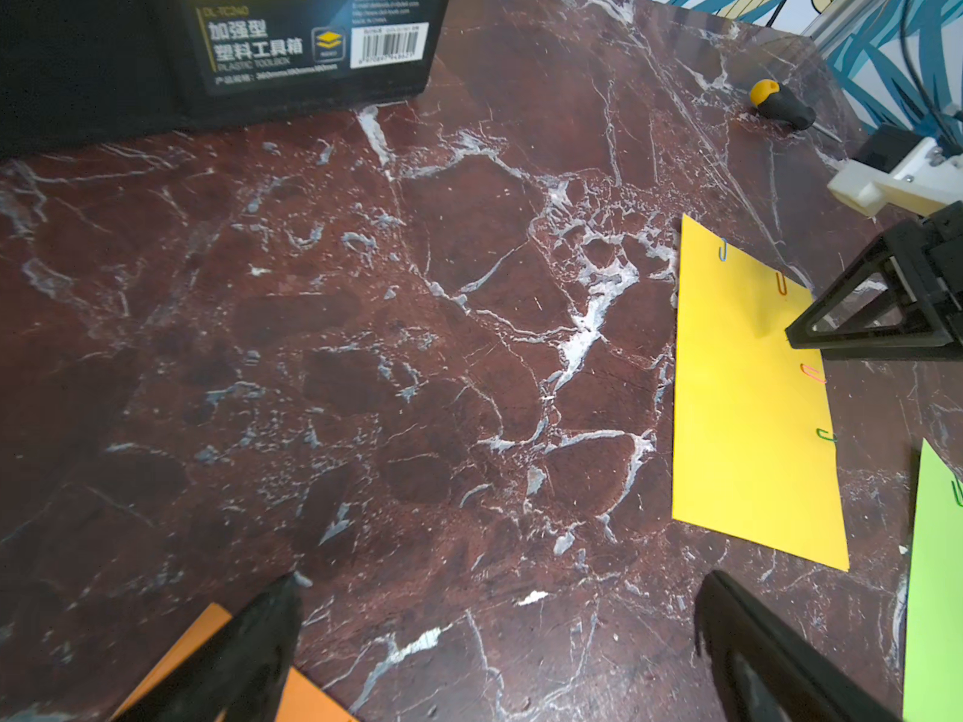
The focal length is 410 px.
Are my fingertips within 100 mm of the yellow paper sheet at (756, 482)? Write 1 for yes and 0 for no.

0

